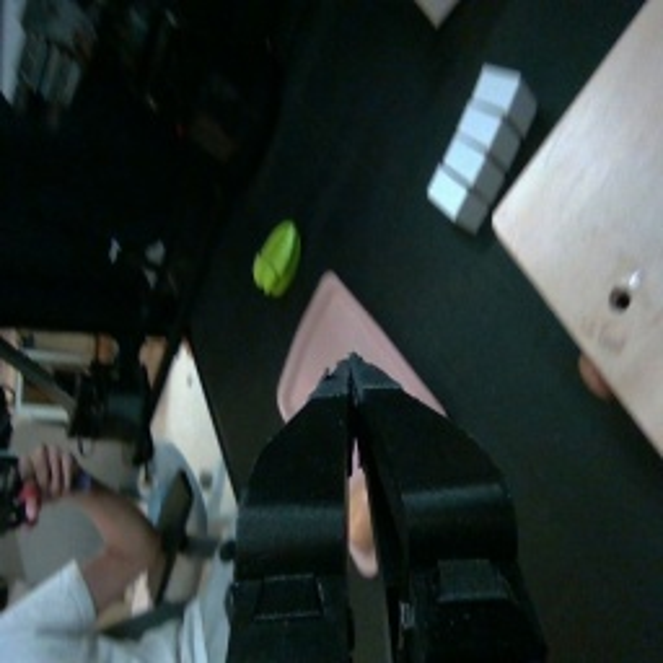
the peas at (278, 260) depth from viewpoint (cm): 51.6
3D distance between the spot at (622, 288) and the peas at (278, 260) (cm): 38.4
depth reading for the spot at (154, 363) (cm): 85.4
